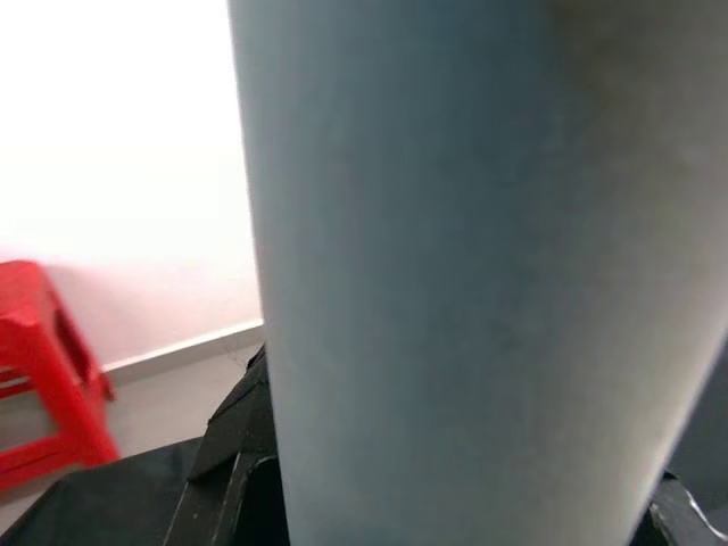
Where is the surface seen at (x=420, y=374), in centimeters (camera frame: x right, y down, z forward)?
(0.6, 1.1, 4.5)

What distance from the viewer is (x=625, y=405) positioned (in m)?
0.05

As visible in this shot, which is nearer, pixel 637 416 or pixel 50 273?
pixel 637 416

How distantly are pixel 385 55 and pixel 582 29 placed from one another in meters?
0.01

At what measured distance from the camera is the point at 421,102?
0.121ft

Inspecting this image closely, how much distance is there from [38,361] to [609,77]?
956 mm

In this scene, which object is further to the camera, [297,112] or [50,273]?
[50,273]

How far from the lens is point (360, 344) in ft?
0.15

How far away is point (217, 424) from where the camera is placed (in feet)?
0.24

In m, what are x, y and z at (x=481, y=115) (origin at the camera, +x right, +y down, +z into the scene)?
(0.009, -0.012, 0.036)

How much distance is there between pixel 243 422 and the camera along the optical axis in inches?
2.69

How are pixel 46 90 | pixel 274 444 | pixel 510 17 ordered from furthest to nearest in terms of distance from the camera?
pixel 46 90 → pixel 274 444 → pixel 510 17

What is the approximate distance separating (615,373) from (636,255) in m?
0.01

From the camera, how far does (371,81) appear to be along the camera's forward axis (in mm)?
38

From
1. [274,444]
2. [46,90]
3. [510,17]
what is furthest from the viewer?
[46,90]

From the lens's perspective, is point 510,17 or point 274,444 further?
point 274,444

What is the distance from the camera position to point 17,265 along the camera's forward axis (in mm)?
812

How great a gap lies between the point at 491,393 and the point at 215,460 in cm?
4.1

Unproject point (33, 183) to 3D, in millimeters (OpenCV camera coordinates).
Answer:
(-586, -146, 812)

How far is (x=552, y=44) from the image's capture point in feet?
0.11

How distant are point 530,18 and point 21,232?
1025 mm

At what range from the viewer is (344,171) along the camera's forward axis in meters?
0.04
